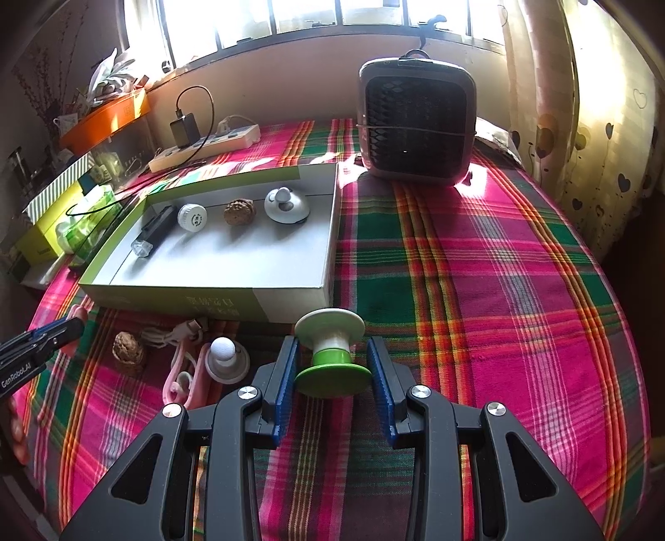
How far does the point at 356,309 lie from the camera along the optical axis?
0.16 meters

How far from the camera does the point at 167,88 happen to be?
41.3 cm

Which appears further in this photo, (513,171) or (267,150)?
(267,150)

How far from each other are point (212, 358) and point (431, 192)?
239mm

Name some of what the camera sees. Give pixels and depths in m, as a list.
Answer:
- rigid spool (331,354): 0.104 m

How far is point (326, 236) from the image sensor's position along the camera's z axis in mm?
201

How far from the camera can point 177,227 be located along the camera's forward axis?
243 mm

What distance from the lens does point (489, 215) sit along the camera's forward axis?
20.8 centimetres

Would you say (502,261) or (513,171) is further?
(513,171)

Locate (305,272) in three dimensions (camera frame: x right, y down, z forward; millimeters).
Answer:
(-18, -4, 179)

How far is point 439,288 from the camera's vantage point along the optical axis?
0.16 meters

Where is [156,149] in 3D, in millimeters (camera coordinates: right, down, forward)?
(-484, -359, 520)

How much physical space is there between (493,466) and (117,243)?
33.3 centimetres

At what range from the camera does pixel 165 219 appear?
0.23 metres

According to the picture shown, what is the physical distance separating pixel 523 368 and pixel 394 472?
96 mm

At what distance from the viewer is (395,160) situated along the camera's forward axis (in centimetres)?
22.7

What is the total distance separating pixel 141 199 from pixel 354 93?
1.511 ft

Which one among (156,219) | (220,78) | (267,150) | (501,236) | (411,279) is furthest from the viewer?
(220,78)
